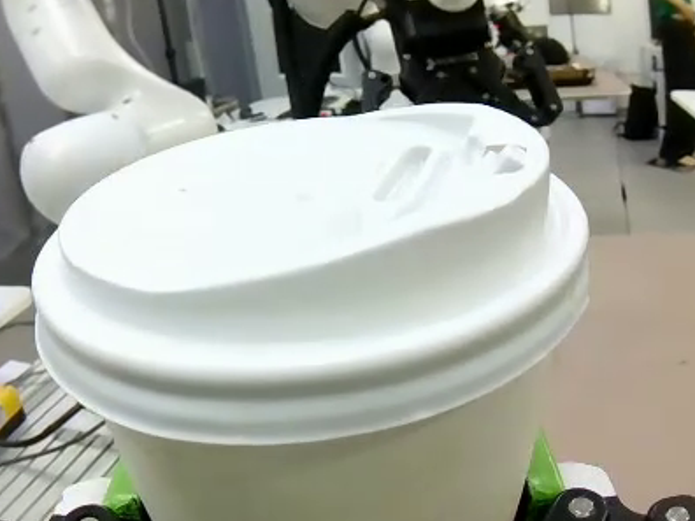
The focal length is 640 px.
Less than 20 centimeters between the lens and point (653,430)?
no
Is point (667,9) located more distant from the camera compared to point (485,34)?
yes
Report the depth value at point (648,116). Roughly is fine. Answer in a sentence.
It's about 446 centimeters away.
Estimate the real-world distance between point (16,514) and point (653,430). Roughly is fine. Tell me briefly.
Close to 67 centimeters.
how far away is point (16,514) from the camera in this shot
Roughly is fine. Tell me briefly.
Roughly 63 centimeters from the viewpoint.
